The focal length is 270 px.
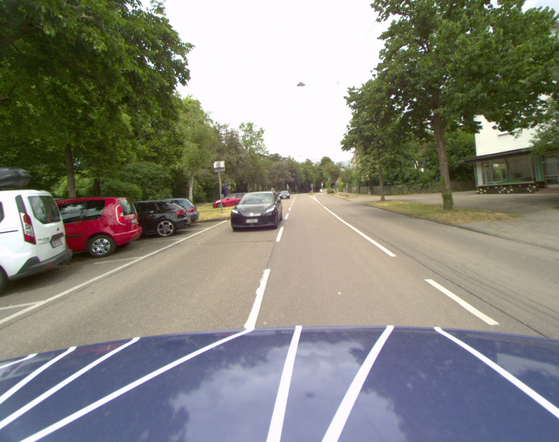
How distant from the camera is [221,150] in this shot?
32.3 m

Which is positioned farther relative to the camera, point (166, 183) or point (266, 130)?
point (266, 130)

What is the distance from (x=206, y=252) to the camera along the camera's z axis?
8.04 meters

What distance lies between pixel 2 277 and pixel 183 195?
3282 centimetres

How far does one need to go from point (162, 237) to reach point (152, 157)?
24462 mm

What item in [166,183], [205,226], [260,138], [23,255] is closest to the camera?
[23,255]

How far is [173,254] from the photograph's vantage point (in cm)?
789

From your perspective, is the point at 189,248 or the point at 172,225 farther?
the point at 172,225

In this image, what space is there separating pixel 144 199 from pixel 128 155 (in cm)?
661

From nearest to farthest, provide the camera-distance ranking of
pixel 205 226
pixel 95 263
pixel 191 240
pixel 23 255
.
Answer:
1. pixel 23 255
2. pixel 95 263
3. pixel 191 240
4. pixel 205 226

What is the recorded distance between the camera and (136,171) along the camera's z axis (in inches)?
1076

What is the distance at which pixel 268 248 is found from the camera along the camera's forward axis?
799cm

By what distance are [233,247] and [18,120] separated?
1239 centimetres

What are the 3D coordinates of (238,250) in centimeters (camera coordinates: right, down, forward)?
(-121, 80, 798)

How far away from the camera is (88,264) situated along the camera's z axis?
7618mm

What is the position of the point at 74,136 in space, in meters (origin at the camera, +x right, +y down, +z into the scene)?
(-8.68, -3.58, 11.66)

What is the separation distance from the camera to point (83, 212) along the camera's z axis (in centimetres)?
751

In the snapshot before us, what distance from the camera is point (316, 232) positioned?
10256 millimetres

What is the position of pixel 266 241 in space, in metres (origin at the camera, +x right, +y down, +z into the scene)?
(-0.49, 0.64, 9.07)

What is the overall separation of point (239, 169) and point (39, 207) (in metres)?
28.5

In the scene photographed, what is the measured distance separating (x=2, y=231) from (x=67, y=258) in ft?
5.53

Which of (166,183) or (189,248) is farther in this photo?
(166,183)

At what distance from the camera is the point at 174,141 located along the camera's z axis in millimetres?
32618
